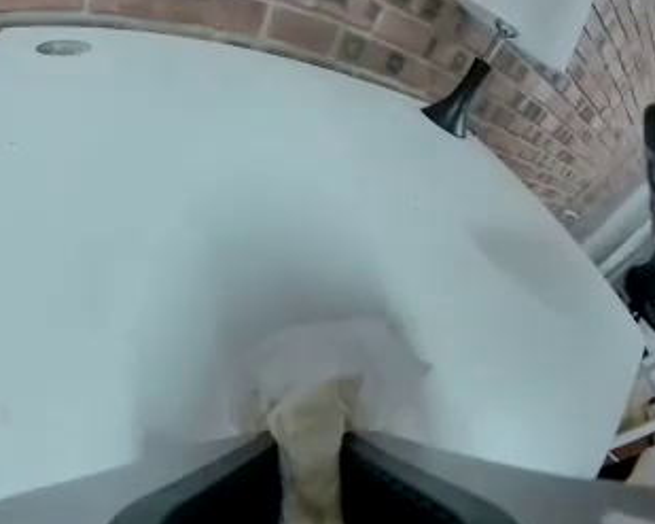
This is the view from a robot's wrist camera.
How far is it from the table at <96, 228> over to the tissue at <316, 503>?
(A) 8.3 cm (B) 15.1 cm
B

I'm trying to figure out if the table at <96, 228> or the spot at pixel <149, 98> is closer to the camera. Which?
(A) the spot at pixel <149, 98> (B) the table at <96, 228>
B

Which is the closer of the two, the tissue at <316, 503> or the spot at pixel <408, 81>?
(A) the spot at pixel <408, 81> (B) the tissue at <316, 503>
B

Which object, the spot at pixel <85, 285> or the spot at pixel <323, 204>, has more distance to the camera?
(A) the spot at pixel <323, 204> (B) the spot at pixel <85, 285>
A

